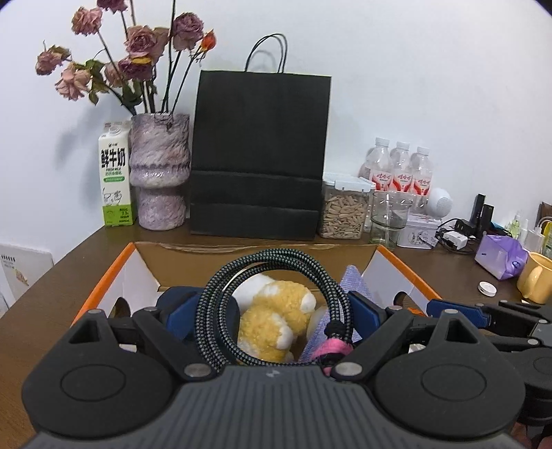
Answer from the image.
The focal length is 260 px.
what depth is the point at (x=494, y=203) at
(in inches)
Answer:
25.5 in
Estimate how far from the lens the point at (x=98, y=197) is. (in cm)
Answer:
58.6 cm
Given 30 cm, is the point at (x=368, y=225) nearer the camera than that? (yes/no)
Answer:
no
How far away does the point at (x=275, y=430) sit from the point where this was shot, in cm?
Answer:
3.9 cm
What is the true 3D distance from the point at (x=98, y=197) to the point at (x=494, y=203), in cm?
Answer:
124.9 cm
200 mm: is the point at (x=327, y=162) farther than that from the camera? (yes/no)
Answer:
yes
